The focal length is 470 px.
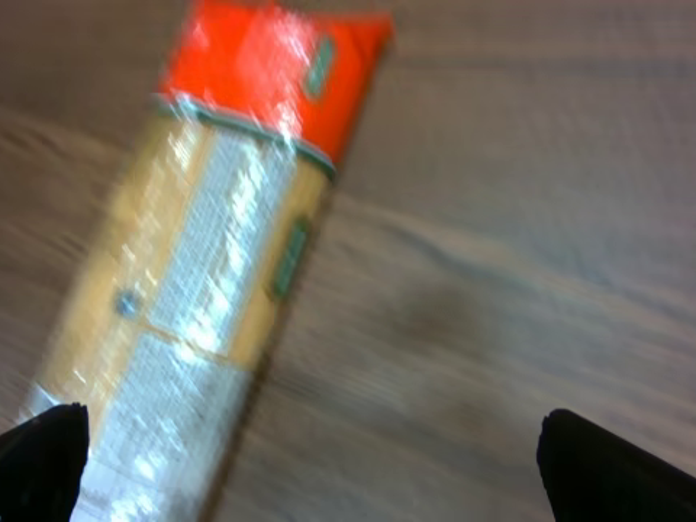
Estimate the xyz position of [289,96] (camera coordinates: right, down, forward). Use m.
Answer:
(-0.022, -0.060, 0.171)

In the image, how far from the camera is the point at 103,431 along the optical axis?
16.2cm

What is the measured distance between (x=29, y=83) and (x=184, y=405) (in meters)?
0.205

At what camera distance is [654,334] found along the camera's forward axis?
0.165 meters

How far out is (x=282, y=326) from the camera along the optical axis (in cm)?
19.0

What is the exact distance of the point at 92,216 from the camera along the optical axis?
219mm

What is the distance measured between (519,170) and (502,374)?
7.7 cm

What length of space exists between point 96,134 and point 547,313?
0.725 feet

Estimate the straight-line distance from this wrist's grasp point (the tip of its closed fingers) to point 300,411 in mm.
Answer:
92

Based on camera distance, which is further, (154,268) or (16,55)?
(16,55)

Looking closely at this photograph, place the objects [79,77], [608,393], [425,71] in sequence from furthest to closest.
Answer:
[79,77] > [425,71] > [608,393]

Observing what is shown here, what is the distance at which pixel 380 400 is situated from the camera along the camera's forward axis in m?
0.177

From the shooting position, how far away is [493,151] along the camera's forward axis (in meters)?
0.187

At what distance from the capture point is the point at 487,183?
185 mm

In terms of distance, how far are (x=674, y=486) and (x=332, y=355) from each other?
12.9 centimetres

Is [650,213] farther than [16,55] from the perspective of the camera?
No

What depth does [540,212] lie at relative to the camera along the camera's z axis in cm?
17.9

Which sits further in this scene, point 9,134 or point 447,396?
point 9,134

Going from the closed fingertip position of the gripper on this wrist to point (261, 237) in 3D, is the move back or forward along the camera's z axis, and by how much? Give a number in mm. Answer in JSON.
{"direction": "forward", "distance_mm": 74}

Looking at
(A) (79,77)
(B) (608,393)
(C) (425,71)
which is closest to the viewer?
(B) (608,393)

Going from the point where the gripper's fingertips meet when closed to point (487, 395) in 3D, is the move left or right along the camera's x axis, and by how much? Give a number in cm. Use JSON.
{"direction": "right", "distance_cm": 5.6}

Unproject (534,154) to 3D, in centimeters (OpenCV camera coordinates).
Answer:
(7.1, -4.1, 18.4)

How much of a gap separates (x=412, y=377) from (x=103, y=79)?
211mm

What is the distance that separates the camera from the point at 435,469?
170 mm

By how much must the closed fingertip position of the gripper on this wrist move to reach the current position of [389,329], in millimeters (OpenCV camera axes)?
(22, -8, 87)

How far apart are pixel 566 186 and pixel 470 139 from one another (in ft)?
0.130

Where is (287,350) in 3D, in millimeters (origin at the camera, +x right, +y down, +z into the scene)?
(-24, 36, 188)
